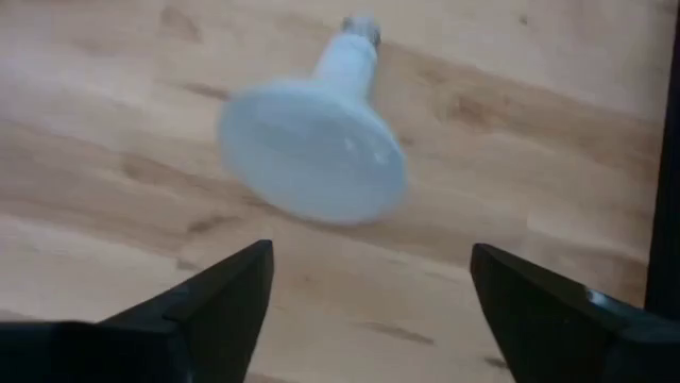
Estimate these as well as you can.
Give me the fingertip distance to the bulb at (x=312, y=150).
I estimate 5.4 cm.
